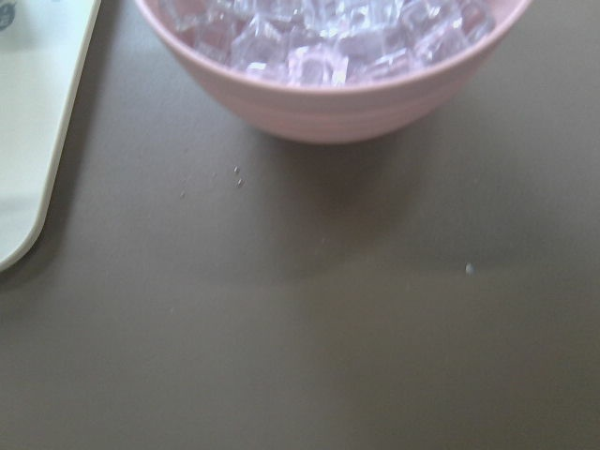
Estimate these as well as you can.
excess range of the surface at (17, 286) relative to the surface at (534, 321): 1.4 in
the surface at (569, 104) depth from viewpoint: 10.1 in
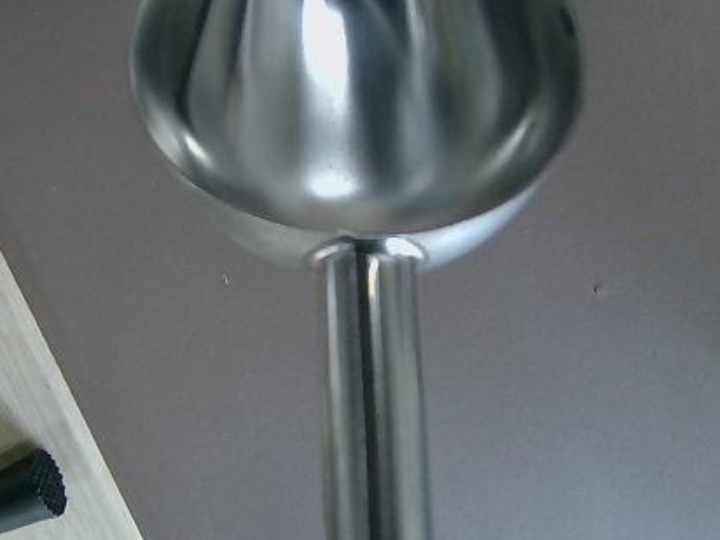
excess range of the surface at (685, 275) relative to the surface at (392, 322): 13.0 in
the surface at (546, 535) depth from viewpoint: 18.4 in
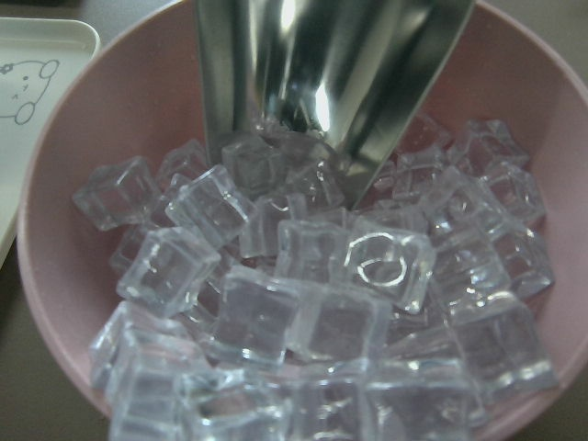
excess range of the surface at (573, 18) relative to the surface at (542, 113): 5.1 in
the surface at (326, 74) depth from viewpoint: 7.2 in
